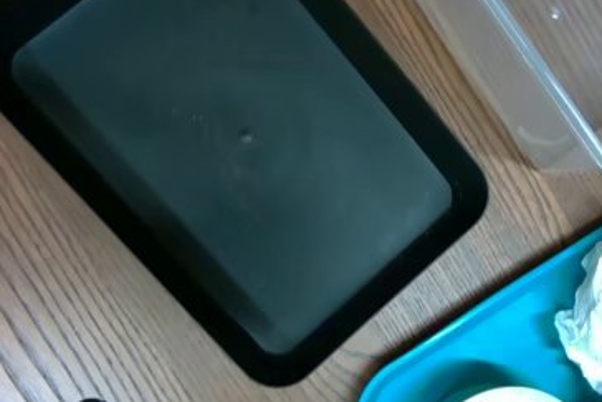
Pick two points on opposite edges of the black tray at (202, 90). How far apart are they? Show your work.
True size: about 20.5 cm
Edge pixels: (107, 222), (344, 3)
Size in pixels = sqrt((344 - 107)^2 + (222 - 3)^2) = 323 px
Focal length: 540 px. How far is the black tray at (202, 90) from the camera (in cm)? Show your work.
Depth = focal length * true size / size in pixels = 540 * 20.5 / 323 = 34.3 cm
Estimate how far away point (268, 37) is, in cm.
34.5
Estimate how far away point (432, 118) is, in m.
0.36
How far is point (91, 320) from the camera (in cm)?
33.3
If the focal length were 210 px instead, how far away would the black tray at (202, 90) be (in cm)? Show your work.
Depth = focal length * true size / size in pixels = 210 * 20.5 / 323 = 13.3 cm
